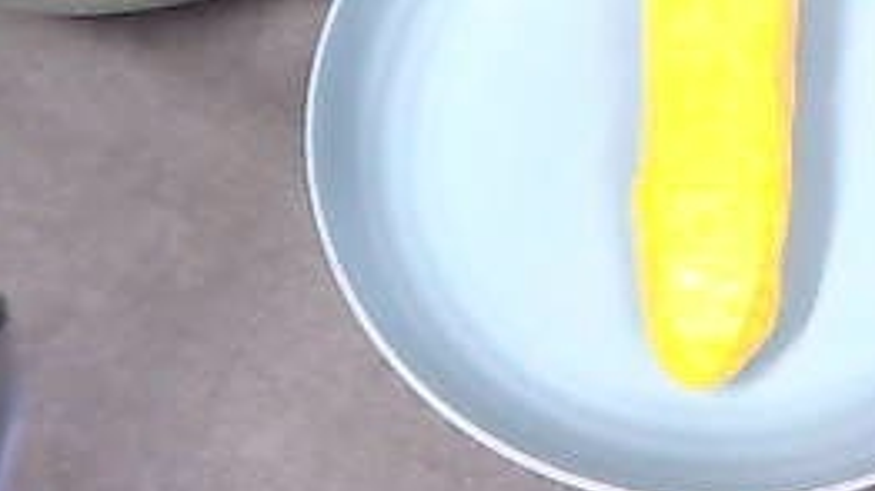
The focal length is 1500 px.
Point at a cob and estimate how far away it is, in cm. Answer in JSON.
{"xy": [716, 118], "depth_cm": 34.5}
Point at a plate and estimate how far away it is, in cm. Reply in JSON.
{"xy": [459, 255], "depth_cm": 37.1}
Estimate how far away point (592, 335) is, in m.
0.36
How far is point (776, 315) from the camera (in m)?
0.34
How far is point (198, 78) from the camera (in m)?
0.41
